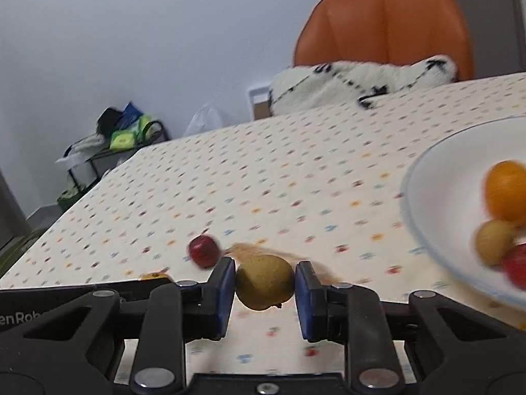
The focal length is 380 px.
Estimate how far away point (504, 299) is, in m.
0.135
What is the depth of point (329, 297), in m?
0.100
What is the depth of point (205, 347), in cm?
21.2
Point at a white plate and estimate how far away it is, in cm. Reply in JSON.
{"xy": [443, 206], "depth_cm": 23.5}
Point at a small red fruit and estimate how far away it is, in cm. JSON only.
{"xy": [204, 250], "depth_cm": 28.3}
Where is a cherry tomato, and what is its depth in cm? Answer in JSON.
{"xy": [523, 264], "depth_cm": 16.3}
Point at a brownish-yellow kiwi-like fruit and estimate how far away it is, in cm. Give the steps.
Pixel: (263, 276)
Edges: (264, 254), (264, 309)
Apparent size = 309 − 254 = 55 px
True size ≈ 1.9 cm
Depth = focal length × true size ÷ apparent size = 380 × 1.9 ÷ 55 = 13.1 cm
